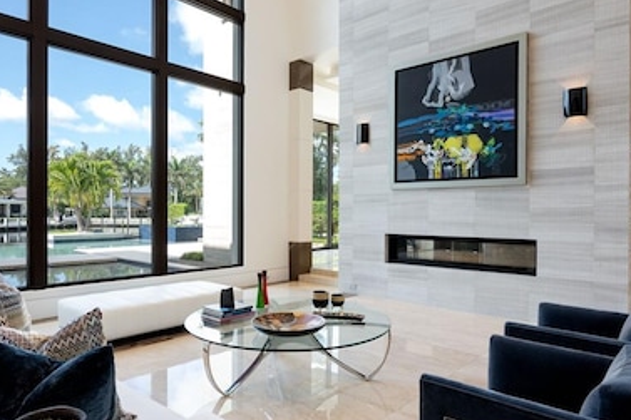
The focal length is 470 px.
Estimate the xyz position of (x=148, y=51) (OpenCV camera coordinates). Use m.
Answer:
(-1.98, -1.87, 5.42)

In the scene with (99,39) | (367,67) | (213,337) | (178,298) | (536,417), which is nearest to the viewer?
(536,417)

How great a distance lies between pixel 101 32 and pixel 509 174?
457 centimetres

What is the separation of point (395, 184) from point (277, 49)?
115 inches

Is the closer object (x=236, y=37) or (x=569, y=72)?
(x=569, y=72)

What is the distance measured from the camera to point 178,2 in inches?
229

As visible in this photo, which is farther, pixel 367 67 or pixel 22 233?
pixel 367 67

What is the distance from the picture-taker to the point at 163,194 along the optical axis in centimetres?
551

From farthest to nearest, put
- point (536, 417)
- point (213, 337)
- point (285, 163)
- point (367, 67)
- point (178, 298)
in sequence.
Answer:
point (285, 163)
point (367, 67)
point (178, 298)
point (213, 337)
point (536, 417)

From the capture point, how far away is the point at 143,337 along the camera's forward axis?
4.07 metres

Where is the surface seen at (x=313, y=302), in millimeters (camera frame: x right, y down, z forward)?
(-19, 691, 3485)

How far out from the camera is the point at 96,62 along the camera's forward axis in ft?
16.3

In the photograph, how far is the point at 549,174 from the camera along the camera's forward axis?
4624mm

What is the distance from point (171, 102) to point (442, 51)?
325 centimetres

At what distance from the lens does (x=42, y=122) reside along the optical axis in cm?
445

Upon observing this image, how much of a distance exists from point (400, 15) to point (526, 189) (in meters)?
2.52

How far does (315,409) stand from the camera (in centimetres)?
268

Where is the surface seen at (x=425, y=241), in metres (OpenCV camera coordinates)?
(1.28, 0.38, 5.55)

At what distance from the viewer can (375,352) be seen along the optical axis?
12.1 ft

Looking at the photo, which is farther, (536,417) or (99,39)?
(99,39)

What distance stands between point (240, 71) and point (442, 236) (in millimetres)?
3562

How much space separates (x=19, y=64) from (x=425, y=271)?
4759 millimetres

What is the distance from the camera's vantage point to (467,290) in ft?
16.8
